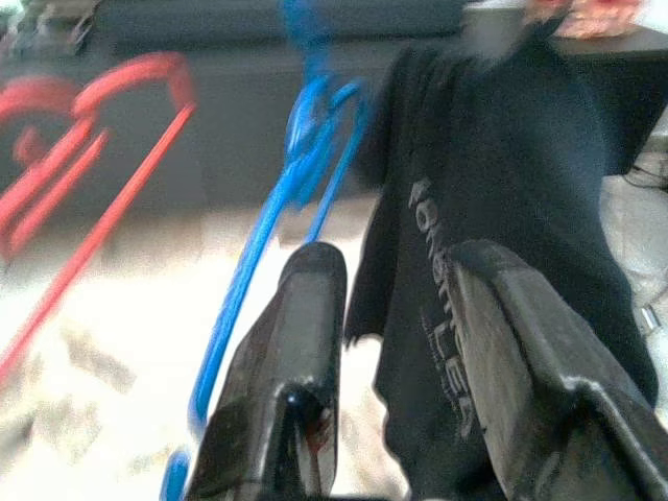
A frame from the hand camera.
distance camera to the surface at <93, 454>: 0.830 meters
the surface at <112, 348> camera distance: 1.011 meters
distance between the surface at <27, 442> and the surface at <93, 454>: 0.143 meters
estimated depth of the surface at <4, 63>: 0.840 meters
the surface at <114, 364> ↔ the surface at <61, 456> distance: 0.206 meters
